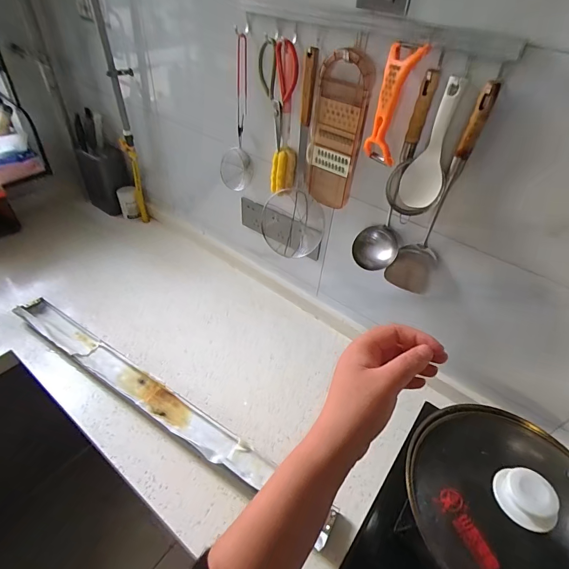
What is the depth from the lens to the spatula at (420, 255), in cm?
61.5
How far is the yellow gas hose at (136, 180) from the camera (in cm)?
120.7
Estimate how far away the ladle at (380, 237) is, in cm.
64.3
